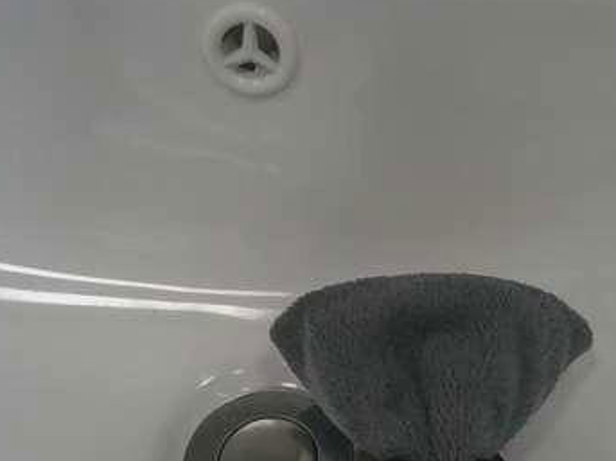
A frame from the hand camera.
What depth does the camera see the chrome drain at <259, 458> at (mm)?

Approx. 237mm.

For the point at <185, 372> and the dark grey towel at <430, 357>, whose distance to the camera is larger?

The point at <185, 372>.

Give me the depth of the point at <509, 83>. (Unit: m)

Approx. 0.216m.

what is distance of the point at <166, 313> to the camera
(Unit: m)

Approx. 0.265m.

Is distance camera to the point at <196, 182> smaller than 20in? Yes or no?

Yes.

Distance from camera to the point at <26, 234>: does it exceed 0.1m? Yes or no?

Yes.

